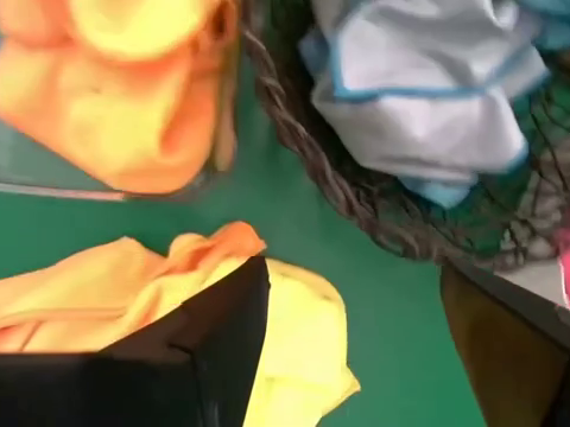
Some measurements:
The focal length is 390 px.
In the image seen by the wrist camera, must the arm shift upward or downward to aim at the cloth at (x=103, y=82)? To face the cloth at (x=103, y=82) head-on, the arm should shift in its camera frame up.
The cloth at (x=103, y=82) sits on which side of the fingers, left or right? The lateral correction needed for the cloth at (x=103, y=82) is to the left.
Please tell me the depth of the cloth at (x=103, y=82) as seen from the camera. In camera coordinates, the cloth at (x=103, y=82) has a depth of 21.8 centimetres.
